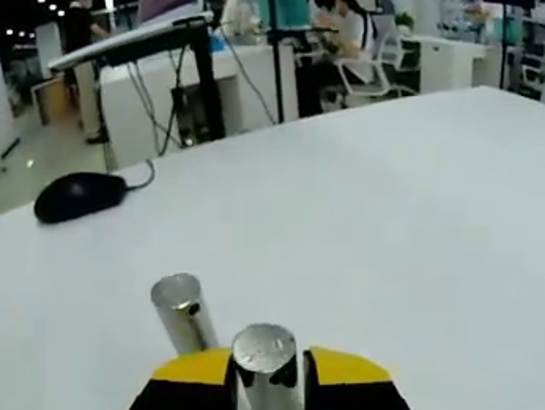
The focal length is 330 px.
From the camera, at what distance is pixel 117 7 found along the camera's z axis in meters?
3.996

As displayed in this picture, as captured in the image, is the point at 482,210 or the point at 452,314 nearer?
the point at 452,314

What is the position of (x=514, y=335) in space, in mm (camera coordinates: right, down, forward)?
(139, 74, 143)

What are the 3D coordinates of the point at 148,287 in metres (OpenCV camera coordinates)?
(-0.083, 0.056, 0.209)

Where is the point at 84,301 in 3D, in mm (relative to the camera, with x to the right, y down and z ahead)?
(-129, 67, 198)

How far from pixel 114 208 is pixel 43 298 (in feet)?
0.423

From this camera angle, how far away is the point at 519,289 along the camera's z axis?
0.562ft

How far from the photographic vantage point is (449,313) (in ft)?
0.552

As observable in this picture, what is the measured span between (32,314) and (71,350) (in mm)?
57

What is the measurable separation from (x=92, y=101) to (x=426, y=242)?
3.655 metres

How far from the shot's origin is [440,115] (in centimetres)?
49.6

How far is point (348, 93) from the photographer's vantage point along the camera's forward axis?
2.026 meters

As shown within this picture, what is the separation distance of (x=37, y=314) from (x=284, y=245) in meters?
0.190

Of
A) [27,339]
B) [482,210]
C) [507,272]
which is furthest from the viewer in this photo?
[482,210]

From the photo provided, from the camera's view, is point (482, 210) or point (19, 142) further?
point (19, 142)

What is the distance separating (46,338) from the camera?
0.549 ft

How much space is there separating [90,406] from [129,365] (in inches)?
1.33

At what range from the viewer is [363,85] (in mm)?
2040

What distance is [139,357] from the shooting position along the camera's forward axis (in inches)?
6.30

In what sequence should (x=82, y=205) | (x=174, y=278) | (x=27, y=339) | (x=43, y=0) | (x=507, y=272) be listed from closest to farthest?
(x=174, y=278) → (x=27, y=339) → (x=507, y=272) → (x=82, y=205) → (x=43, y=0)

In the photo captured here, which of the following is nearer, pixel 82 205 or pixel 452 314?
pixel 452 314

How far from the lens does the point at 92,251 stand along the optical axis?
0.815ft

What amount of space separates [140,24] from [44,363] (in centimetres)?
73.1
